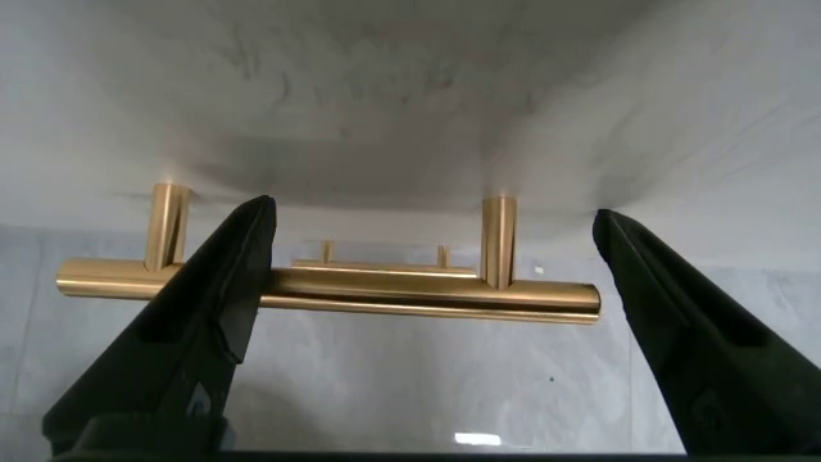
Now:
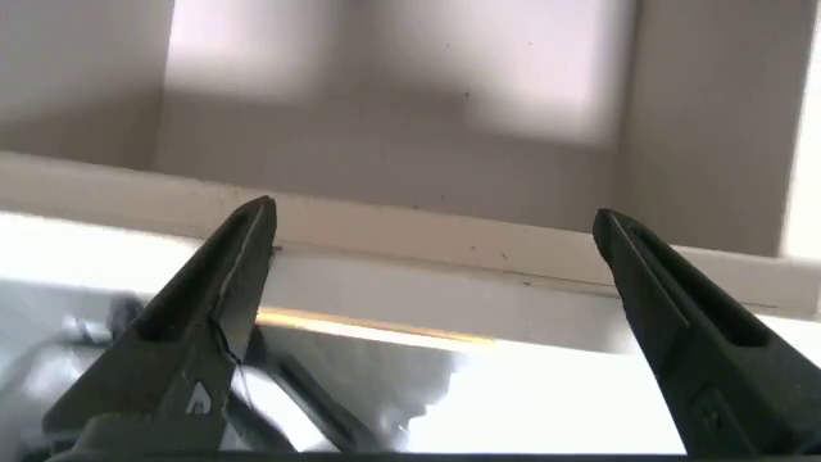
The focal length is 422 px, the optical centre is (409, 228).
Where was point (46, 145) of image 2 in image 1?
out of view
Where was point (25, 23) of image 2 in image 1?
out of view
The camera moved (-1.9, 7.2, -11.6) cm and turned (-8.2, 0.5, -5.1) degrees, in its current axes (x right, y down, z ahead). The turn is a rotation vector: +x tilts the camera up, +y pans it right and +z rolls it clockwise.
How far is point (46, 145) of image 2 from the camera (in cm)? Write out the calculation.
In image 1: out of view, so can't triangulate
Depth by eye ≈ 21.0 cm
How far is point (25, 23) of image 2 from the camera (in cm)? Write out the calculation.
In image 1: out of view, so can't triangulate
Depth by eye ≈ 19.0 cm
